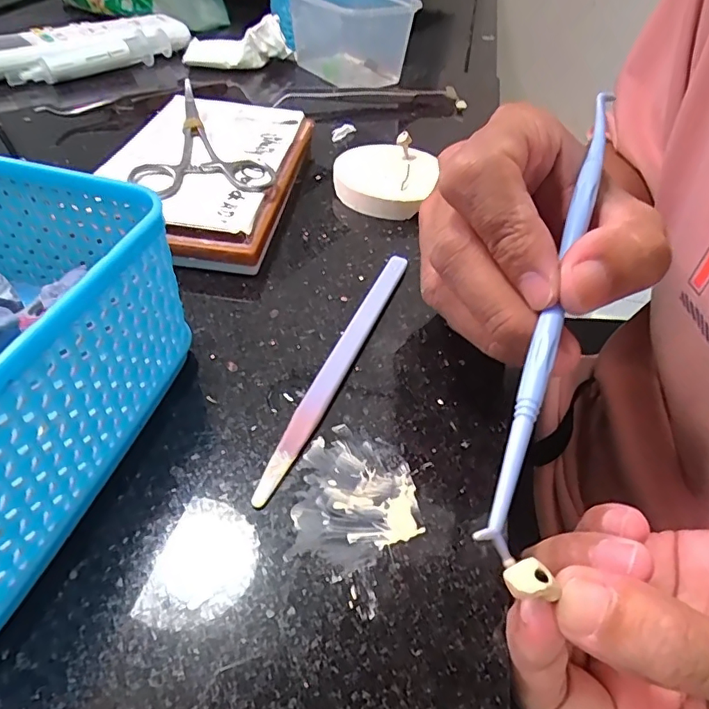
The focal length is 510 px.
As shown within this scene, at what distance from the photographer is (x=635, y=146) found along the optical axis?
335 mm

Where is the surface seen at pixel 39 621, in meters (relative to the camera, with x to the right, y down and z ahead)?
(-0.082, 0.069, 0.132)

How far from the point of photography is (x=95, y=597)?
0.449 ft

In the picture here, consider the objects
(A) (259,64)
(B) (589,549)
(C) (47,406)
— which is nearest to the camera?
(C) (47,406)

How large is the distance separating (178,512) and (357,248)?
0.516 feet

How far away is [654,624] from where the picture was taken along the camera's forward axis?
0.115 m

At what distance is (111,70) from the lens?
40.6 cm

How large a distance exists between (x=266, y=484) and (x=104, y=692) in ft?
0.214

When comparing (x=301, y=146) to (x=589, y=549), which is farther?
(x=301, y=146)

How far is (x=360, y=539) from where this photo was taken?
6.01 inches

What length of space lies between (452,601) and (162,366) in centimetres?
12.0

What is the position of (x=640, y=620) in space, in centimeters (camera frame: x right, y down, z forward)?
(6.6, 6.1, 11.6)

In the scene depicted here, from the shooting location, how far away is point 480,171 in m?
0.138

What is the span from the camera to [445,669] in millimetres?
130

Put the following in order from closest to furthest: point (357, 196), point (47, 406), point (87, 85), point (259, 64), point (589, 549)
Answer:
point (47, 406) → point (589, 549) → point (357, 196) → point (87, 85) → point (259, 64)

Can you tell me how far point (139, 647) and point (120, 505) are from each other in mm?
42

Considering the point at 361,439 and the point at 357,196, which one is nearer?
the point at 361,439

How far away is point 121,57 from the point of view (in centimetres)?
40.7

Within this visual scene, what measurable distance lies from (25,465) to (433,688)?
0.376 feet

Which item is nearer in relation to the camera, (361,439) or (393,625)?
(393,625)

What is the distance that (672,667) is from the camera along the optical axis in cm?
11.0

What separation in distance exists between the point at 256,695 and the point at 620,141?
1.232 feet

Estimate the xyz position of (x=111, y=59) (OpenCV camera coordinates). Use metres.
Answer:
(-0.194, -0.235, 0.403)
